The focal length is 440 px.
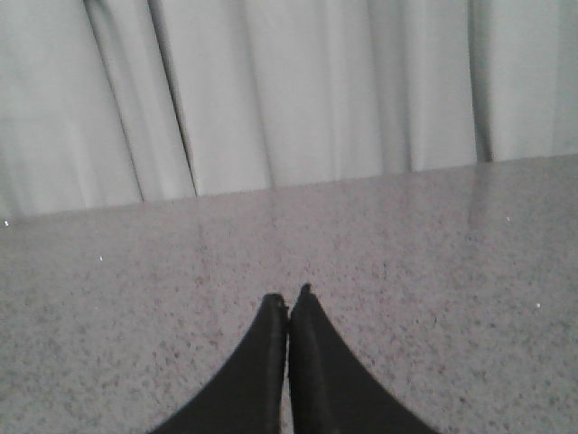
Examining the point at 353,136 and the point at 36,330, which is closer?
the point at 36,330

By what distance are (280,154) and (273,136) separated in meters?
0.026

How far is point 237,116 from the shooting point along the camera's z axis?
1.906 feet

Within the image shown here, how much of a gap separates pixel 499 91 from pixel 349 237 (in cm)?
33.5

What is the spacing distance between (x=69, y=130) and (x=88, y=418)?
42.2 cm

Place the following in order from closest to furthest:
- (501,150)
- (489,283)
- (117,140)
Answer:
(489,283) < (117,140) < (501,150)

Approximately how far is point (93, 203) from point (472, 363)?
51.4 cm

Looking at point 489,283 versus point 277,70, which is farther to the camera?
point 277,70

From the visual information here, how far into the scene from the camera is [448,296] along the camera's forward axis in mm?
325

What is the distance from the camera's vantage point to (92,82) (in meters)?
0.556

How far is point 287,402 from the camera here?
0.106 meters

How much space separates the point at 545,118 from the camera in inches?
24.10

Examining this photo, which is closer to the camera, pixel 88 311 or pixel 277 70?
pixel 88 311

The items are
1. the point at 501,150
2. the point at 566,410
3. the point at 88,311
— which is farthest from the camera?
the point at 501,150

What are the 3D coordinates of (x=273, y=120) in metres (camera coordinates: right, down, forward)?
(-0.023, -0.109, 0.620)

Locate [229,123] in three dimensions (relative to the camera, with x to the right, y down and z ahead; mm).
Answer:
(-78, -99, 583)

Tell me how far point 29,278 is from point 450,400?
15.04 inches

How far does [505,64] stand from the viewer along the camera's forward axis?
594 mm

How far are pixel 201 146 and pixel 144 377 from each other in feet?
1.185

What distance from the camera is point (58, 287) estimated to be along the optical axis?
0.403 meters

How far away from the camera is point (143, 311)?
1.143 feet

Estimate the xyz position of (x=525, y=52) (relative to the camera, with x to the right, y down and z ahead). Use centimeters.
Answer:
(30.6, -19.0, 58.5)

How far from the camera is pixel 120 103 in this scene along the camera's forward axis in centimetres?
57.8
